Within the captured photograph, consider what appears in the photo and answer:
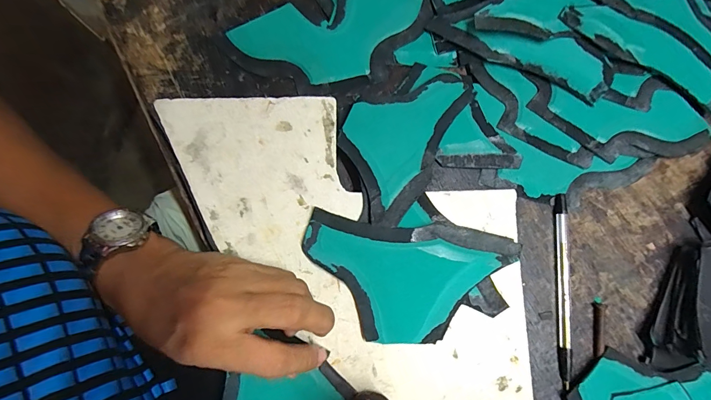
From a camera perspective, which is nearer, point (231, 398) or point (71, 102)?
point (231, 398)

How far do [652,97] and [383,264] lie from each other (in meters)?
0.266

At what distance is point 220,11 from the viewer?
318mm

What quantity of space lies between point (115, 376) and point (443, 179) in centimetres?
25.4

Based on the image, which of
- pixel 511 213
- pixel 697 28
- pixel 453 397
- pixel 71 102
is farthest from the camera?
pixel 71 102

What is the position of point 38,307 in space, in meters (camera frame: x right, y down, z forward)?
(-0.157, 0.053, 0.175)

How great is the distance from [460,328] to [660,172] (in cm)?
21.5

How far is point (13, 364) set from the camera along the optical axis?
0.158 m

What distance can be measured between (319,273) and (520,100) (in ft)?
0.716

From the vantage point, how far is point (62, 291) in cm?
18.8

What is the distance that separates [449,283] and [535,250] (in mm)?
88

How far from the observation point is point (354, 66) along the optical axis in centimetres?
30.7

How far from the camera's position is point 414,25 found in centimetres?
31.1

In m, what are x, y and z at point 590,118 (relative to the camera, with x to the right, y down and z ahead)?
(0.192, -0.067, 0.290)

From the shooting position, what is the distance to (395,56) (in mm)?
310

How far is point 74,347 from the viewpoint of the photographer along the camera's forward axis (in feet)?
0.586

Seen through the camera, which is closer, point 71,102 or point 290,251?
point 290,251

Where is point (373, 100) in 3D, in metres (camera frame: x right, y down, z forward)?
(0.015, -0.083, 0.297)

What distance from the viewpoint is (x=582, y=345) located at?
0.267 meters

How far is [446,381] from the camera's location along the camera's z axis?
0.797ft

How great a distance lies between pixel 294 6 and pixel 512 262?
28.2cm

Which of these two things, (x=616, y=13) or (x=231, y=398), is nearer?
(x=231, y=398)

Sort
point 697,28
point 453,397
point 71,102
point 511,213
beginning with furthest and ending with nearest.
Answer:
point 71,102 → point 697,28 → point 511,213 → point 453,397
